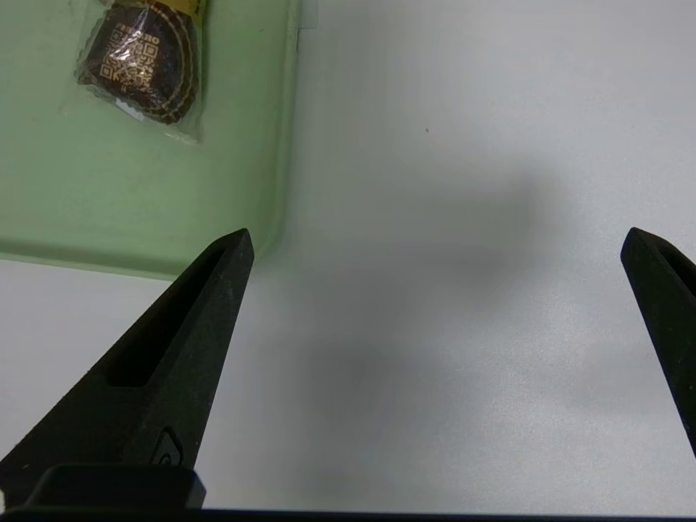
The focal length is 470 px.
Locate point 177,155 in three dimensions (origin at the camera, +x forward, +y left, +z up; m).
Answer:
(0.217, 0.075, 0.047)

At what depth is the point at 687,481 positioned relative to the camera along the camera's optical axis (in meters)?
0.181

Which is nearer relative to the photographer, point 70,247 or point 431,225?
point 431,225

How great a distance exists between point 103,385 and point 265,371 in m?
0.147

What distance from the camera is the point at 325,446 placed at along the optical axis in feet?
0.708

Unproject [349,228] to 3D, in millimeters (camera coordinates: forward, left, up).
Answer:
(205, -1, 14)

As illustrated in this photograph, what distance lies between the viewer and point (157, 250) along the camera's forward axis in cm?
22.3

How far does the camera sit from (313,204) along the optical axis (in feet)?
0.680

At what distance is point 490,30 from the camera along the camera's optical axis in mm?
185

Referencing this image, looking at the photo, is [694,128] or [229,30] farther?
[229,30]

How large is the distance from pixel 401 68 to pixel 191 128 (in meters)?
0.096

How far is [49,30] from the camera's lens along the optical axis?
0.226 m

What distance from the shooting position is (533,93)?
183 mm

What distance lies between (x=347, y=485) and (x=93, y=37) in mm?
212

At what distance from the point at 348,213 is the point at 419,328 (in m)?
0.058

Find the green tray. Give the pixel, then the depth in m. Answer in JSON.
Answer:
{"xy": [14, 182], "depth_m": 0.237}

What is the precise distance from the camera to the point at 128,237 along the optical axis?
0.742 ft
